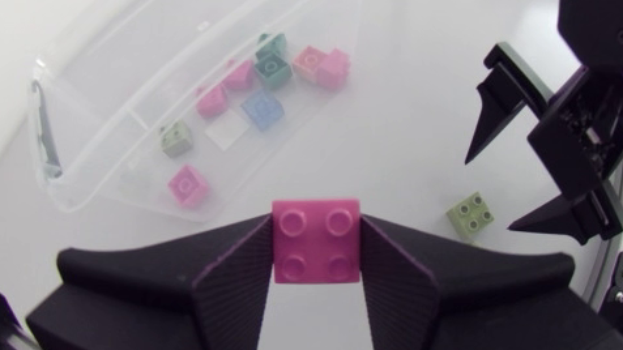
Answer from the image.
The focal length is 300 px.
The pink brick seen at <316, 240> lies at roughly 9.5 centimetres from the camera.
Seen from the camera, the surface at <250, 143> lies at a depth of 24.8 centimetres.
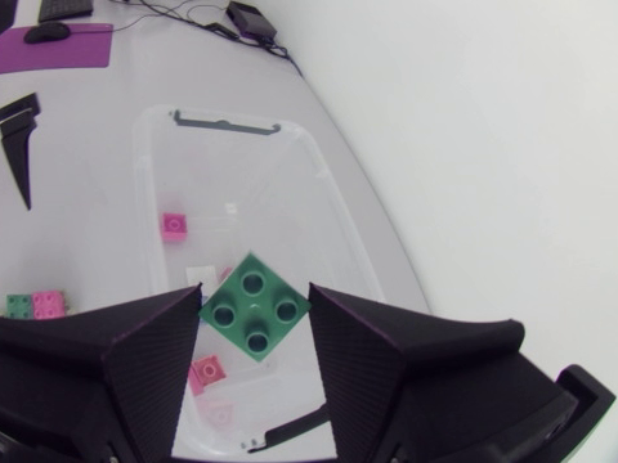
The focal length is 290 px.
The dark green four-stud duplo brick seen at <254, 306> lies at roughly 12.1 centimetres from the camera.
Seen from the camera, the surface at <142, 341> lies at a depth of 6.0 centimetres.
